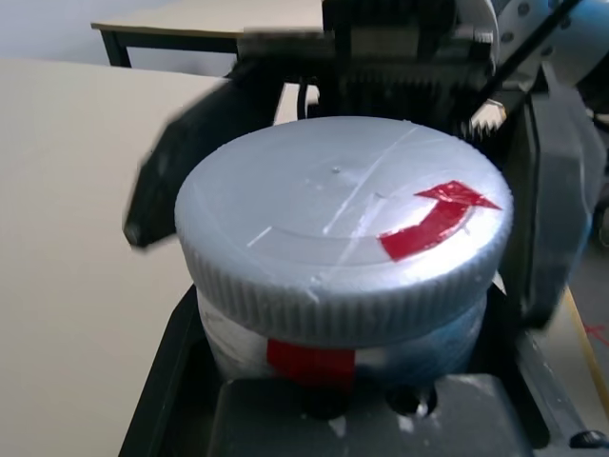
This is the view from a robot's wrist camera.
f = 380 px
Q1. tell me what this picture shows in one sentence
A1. a silver screw-top container with red markings sits in a dark holder between a robot gripper's black fingers, with pale tables around it.

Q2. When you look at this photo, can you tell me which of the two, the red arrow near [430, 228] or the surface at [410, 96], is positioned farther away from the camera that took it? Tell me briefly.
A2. Farther: the surface at [410, 96]

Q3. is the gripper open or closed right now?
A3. it's open, with its dark fingers spread apart on either side of the lid.

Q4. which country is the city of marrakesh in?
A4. morocco

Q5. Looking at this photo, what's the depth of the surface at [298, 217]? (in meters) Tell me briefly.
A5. The surface at [298, 217] sits about 0.066 m away.

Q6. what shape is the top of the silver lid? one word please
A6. round

